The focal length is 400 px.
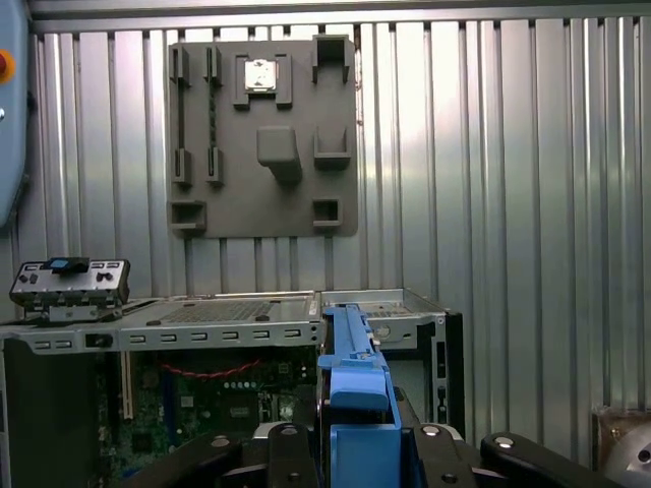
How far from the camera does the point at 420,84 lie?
1.492 ft

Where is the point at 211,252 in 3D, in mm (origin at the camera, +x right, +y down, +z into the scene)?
(-129, 4, 454)

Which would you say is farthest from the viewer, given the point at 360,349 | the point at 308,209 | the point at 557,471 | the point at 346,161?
the point at 308,209

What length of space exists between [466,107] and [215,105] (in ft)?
0.927

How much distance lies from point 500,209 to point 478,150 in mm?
72

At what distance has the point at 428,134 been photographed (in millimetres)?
457

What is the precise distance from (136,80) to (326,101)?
0.709ft

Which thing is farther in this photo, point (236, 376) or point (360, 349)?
point (236, 376)

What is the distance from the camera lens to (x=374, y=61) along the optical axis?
45.4 centimetres

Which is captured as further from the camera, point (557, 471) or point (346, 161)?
point (346, 161)

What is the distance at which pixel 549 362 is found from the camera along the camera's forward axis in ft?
1.510

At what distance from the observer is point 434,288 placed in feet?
1.502

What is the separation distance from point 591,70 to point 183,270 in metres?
0.519

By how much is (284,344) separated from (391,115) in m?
0.297

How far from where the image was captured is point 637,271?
0.460 m

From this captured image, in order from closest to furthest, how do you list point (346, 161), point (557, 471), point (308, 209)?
point (557, 471)
point (346, 161)
point (308, 209)

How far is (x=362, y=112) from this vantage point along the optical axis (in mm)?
456

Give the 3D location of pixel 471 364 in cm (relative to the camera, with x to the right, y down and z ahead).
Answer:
(16.8, 13.2, 46.0)

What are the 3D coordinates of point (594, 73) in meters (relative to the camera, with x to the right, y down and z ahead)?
(0.309, -0.202, 0.456)

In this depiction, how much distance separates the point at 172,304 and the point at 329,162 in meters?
0.213

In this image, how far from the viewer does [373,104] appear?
45.5cm

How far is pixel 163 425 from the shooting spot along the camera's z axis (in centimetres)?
43.8

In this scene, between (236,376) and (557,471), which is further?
(236,376)
